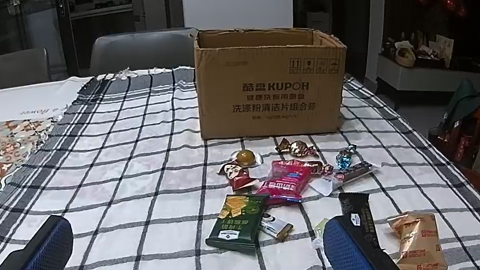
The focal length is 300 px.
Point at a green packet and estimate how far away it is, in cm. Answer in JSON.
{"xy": [236, 222], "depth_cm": 30.6}
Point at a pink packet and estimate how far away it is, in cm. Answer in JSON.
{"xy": [284, 182], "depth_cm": 35.0}
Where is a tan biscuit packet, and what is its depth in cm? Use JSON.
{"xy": [417, 243], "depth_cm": 22.4}
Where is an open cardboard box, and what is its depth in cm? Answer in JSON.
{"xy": [268, 87], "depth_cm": 44.6}
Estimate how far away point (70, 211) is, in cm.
35.7
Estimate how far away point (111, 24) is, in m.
3.43
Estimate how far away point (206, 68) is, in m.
0.43
